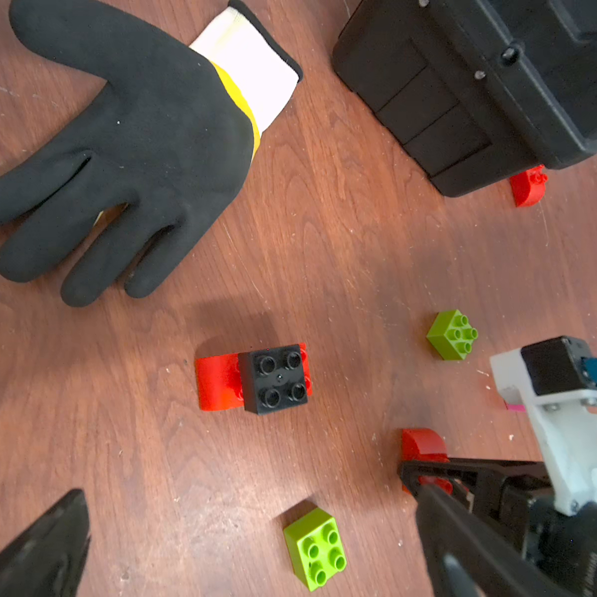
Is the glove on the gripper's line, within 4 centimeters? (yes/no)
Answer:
No
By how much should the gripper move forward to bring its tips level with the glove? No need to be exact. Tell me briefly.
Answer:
I'd say 17 centimeters.
